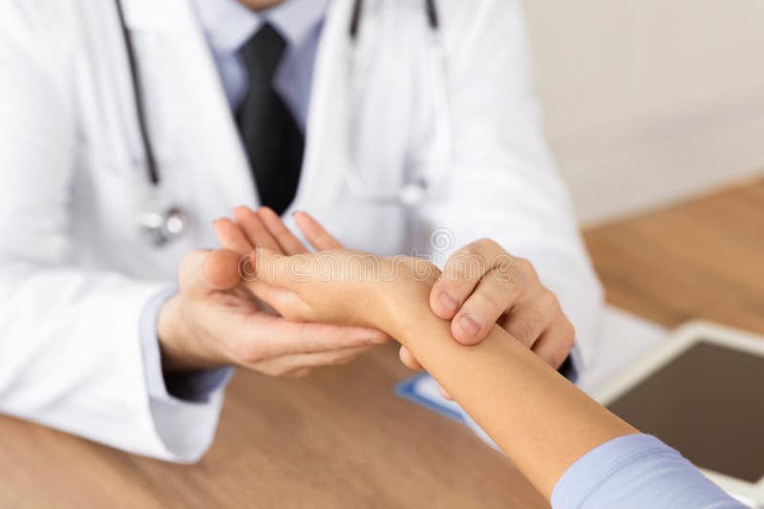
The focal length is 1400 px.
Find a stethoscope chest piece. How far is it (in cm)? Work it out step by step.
Pixel: (162, 223)
Edge pixels: (139, 225), (187, 222)
Span in pixels = √((187 - 139)² + (225 - 222)²) = 48 px
Real span ≈ 5.0 cm
Depth = focal length · real span / span in pixels = 1400 · 5.0 / 48 = 145.8 cm
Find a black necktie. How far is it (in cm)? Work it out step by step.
Pixel: (268, 124)
Edge pixels: (263, 25), (280, 214)
Span in pixels = √((280 - 263)² + (214 - 25)²) = 190 px
Real span ≈ 21.0 cm
Depth = focal length · real span / span in pixels = 1400 · 21.0 / 190 = 154.7 cm
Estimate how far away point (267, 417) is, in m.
1.289
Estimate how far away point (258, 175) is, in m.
1.563
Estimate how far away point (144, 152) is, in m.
1.482
